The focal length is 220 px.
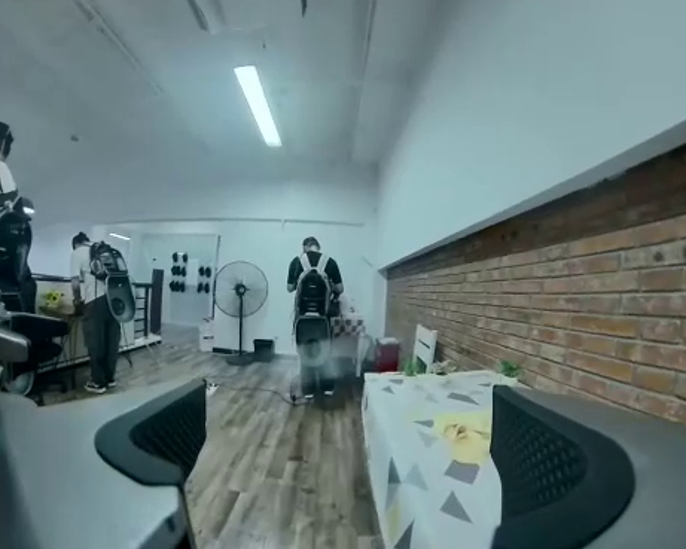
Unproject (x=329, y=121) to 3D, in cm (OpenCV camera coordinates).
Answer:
(-17.3, -197.8, 255.2)

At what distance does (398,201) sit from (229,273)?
8.076 ft

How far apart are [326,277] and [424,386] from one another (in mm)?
1444

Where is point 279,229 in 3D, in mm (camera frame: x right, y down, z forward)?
(-974, -683, 3293)

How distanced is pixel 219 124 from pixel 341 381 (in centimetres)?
378.7

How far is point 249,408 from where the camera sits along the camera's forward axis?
1661 mm

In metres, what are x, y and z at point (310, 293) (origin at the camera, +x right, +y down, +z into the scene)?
(-0.303, 0.178, 2.041)

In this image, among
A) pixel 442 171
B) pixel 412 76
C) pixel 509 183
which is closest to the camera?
pixel 509 183

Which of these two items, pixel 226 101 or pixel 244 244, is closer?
pixel 226 101

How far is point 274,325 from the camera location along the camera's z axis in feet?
10.202

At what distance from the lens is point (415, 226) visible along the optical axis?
1.706 metres

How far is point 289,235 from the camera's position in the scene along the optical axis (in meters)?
3.291

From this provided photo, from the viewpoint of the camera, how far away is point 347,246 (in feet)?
10.910

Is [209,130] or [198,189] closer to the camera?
[209,130]

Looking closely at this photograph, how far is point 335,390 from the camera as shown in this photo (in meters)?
2.223

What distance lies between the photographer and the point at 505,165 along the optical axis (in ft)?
2.277

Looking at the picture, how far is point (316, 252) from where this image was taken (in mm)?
2200

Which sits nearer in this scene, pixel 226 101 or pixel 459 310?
pixel 459 310

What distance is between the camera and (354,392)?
2211mm

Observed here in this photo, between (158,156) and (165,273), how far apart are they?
2189mm

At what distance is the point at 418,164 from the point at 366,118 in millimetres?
1261

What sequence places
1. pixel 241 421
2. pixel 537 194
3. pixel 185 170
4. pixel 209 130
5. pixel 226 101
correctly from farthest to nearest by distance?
pixel 185 170 → pixel 209 130 → pixel 226 101 → pixel 241 421 → pixel 537 194

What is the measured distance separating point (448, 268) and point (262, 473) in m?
1.708
